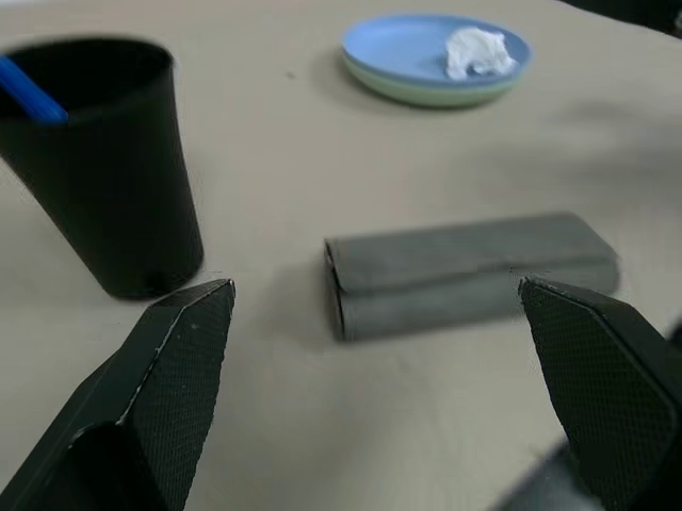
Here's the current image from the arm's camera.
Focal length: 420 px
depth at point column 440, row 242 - 9 inches
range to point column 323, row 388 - 8 inches
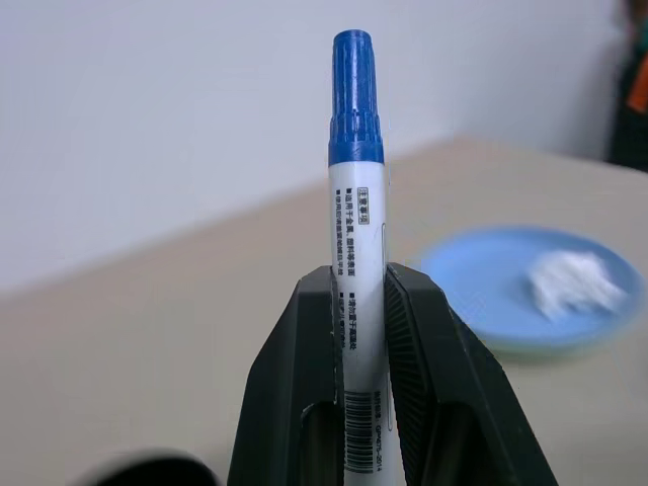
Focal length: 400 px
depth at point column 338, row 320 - 3 inches
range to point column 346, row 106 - 4 inches
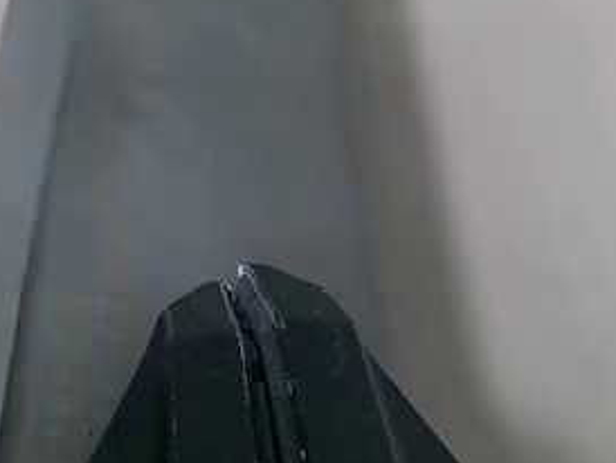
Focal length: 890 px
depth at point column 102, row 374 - 4 inches
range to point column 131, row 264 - 4 inches
